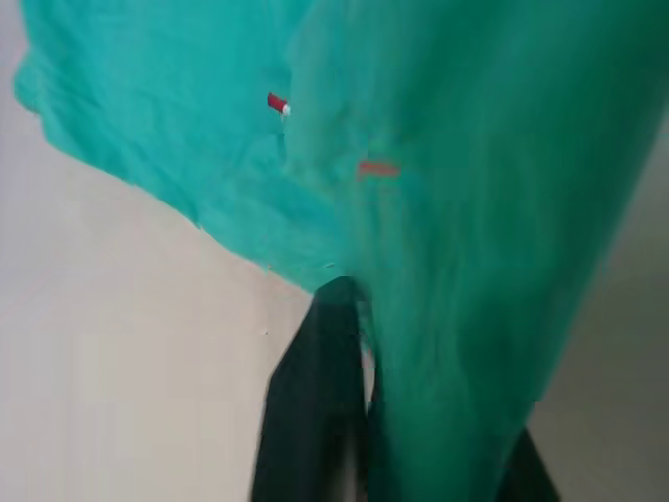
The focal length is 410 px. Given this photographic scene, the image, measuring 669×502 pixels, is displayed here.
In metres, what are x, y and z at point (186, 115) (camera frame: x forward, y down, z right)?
(0.177, -0.059, -0.064)

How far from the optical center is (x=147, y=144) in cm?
19.2

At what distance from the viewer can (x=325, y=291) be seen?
0.083 meters

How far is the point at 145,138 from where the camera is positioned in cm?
19.2

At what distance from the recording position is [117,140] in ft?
0.661

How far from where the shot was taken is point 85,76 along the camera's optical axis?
0.671 ft

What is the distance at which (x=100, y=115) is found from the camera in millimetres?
204

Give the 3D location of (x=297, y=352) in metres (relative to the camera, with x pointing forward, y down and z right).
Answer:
(0.069, 0.017, -0.006)

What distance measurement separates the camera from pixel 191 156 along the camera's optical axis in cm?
17.8

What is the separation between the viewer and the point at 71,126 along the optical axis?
20.9 centimetres

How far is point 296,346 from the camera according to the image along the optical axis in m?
0.071

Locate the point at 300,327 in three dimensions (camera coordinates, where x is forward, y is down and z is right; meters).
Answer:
(0.074, 0.014, -0.006)
